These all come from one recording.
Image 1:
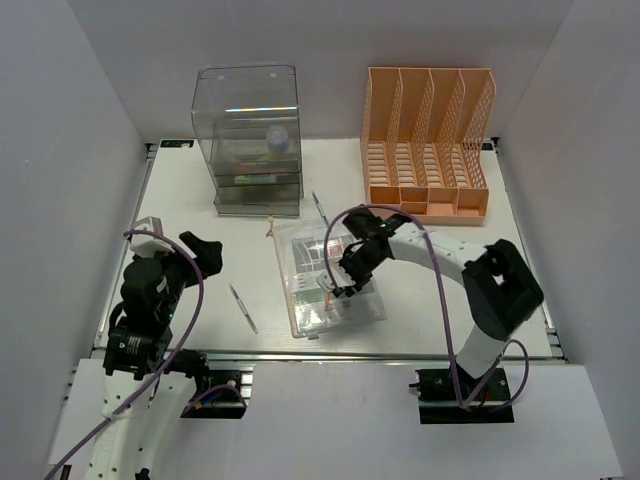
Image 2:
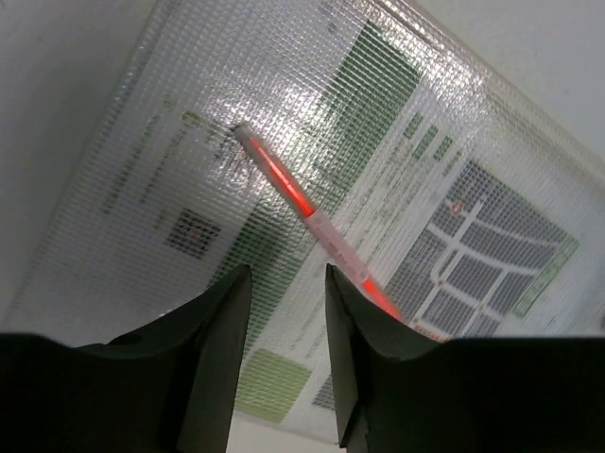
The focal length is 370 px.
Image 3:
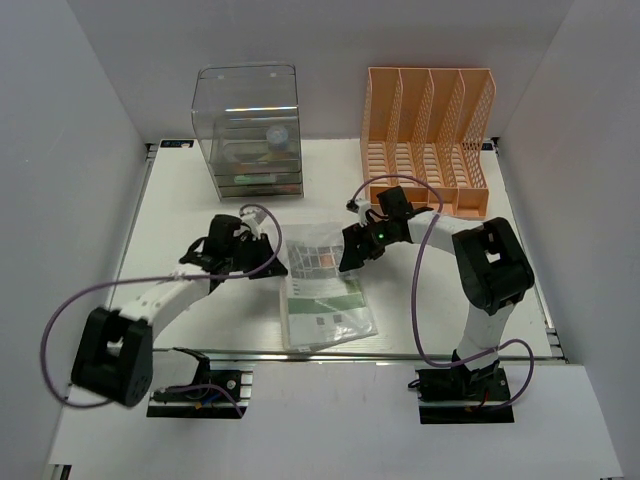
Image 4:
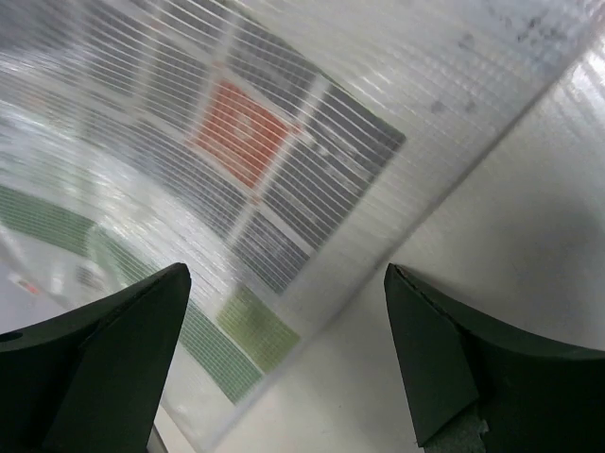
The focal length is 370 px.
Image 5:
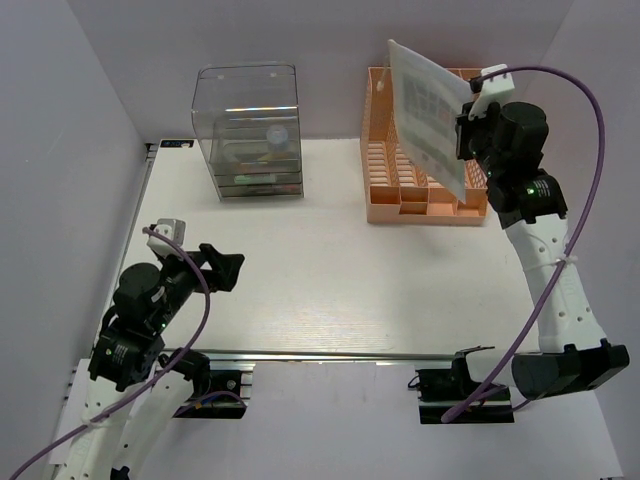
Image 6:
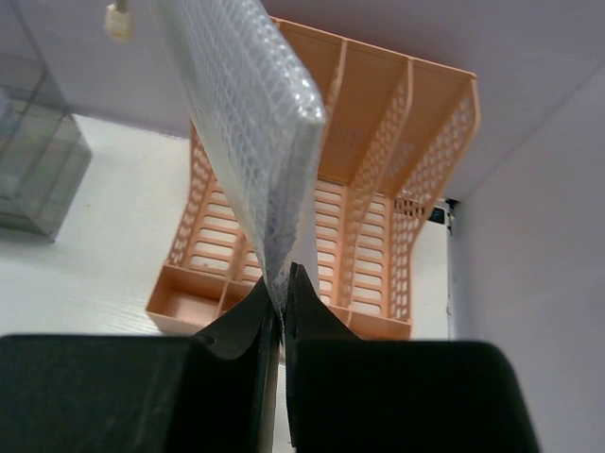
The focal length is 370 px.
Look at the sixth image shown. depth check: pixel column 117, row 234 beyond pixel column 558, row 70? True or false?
True
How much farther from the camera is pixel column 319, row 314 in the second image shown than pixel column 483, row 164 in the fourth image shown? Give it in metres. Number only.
0.086
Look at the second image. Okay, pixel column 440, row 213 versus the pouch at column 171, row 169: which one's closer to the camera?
pouch at column 171, row 169
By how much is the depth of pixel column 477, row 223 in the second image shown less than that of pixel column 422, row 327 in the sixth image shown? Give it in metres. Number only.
0.359
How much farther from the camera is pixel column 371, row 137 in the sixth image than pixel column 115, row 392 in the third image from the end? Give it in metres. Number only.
0.455
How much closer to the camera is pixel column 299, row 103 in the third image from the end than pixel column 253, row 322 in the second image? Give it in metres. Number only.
0.043
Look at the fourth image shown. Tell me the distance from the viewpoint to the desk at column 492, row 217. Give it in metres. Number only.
0.122
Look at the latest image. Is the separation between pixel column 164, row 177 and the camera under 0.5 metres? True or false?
False
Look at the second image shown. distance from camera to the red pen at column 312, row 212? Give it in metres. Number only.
0.186
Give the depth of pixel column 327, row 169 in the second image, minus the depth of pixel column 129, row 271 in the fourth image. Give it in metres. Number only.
-0.070
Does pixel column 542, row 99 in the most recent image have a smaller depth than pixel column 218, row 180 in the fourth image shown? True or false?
False
